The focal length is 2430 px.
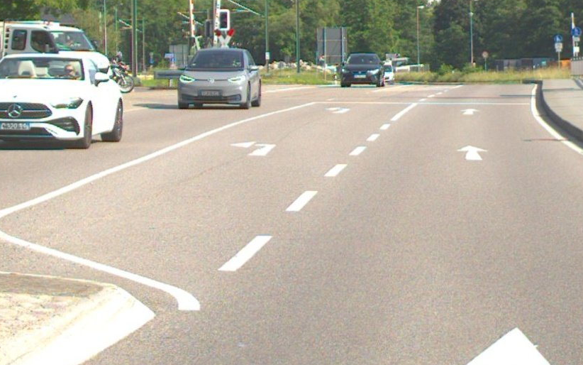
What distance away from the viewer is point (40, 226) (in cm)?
1981

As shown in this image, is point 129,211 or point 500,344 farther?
point 129,211

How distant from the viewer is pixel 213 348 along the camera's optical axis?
481 inches

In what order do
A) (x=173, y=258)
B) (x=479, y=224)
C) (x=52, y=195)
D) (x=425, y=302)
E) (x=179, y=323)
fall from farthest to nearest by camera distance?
(x=52, y=195) → (x=479, y=224) → (x=173, y=258) → (x=425, y=302) → (x=179, y=323)

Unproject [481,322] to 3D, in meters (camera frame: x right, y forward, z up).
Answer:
(1.06, 13.54, -0.77)

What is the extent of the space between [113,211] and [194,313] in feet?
26.6

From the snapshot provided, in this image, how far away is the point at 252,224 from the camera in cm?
2020

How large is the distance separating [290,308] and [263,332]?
4.01ft

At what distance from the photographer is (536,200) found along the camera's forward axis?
24.0 m

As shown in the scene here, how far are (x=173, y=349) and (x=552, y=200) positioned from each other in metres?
12.5

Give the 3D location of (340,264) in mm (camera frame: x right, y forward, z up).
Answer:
(337, 16857, -563)

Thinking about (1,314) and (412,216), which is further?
(412,216)

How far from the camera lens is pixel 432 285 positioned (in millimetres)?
15433

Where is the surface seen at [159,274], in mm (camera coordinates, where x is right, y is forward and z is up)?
(-862, 15922, -592)

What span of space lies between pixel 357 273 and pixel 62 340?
496 centimetres

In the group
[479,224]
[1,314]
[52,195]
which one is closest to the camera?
[1,314]

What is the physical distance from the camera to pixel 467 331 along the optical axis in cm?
1310

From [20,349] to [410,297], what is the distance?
4.35m

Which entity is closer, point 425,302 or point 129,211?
point 425,302

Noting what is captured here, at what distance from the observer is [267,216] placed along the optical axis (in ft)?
69.3

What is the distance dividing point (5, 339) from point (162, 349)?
49.8 inches

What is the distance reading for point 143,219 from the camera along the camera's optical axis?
67.9 ft

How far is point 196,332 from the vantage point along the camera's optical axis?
12878 millimetres
